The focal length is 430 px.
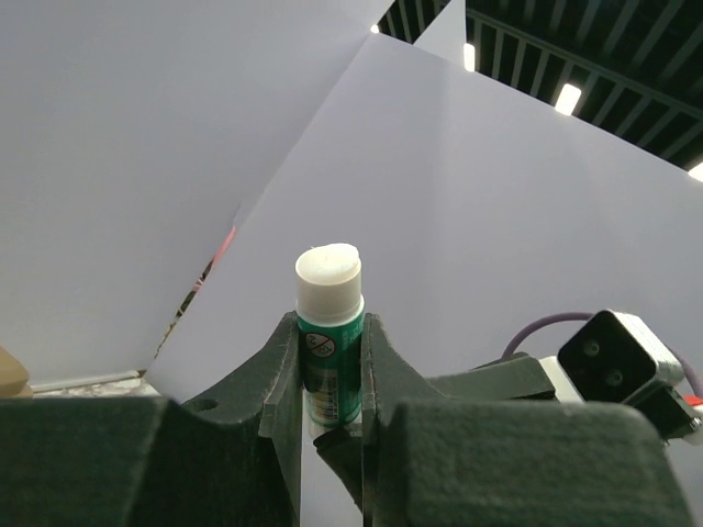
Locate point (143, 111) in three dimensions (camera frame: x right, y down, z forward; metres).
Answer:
(-0.314, -0.233, 0.631)

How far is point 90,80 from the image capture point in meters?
0.547

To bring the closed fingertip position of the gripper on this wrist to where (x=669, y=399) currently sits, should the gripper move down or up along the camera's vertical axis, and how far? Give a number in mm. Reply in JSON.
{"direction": "down", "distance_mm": 40}

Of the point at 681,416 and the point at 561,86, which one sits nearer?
the point at 681,416

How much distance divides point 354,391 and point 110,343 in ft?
2.907

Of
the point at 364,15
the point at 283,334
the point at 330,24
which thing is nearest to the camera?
the point at 283,334

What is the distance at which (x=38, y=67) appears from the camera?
49.4cm

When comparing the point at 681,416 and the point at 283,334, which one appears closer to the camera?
the point at 283,334

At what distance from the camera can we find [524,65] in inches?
105.39

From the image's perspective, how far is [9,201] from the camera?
1.806 feet

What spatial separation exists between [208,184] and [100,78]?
295 millimetres

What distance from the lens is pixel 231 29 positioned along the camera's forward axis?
66.7 centimetres

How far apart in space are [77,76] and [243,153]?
35.0 centimetres

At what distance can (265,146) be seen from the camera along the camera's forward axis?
2.957 ft

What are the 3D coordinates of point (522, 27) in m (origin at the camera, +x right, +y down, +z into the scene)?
(0.936, -1.349, 2.387)

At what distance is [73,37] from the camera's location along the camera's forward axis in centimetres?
50.4

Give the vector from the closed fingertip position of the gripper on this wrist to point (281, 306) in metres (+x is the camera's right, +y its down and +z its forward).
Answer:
(-0.151, 0.063, 0.778)

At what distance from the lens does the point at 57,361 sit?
771 mm

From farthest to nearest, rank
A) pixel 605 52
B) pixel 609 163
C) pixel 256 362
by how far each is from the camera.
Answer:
1. pixel 605 52
2. pixel 609 163
3. pixel 256 362

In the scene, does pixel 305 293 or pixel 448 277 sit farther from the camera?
pixel 448 277

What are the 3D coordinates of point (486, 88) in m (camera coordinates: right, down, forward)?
(0.257, -0.355, 0.841)

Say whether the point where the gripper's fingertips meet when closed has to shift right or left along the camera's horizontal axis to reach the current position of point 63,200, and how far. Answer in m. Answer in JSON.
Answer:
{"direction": "left", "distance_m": 0.412}

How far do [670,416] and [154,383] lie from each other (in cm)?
103.8

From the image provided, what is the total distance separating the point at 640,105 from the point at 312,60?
2.301 metres

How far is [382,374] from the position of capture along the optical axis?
3.61 inches

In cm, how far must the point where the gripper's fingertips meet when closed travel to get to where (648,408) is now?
15.7

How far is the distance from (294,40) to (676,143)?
2590 mm
